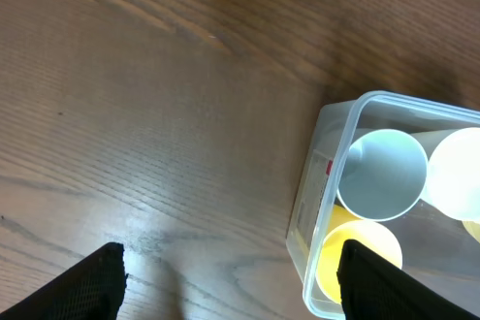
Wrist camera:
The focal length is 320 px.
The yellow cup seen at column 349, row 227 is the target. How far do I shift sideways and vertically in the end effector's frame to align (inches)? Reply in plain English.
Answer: In the gripper frame, pointing the fingers straight at the yellow cup seen at column 349, row 227 calls for a shift of 4.4 inches right and 4.6 inches down.
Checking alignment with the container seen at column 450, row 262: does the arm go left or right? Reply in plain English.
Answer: Relative to my fingers, the container seen at column 450, row 262 is on my right.
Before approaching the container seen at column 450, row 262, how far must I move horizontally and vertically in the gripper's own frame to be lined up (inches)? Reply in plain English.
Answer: To center the container seen at column 450, row 262 on the tool axis, the gripper moves 10.5 inches right and 8.5 inches down.
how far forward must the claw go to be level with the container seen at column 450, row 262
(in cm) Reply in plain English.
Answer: Along the tool axis, the container seen at column 450, row 262 sits beyond the tool tip by 20.2 centimeters.
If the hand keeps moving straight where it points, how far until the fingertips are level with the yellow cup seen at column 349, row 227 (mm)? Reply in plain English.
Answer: In the gripper's forward direction, the gap from the tips to the yellow cup seen at column 349, row 227 measures 150 millimeters.
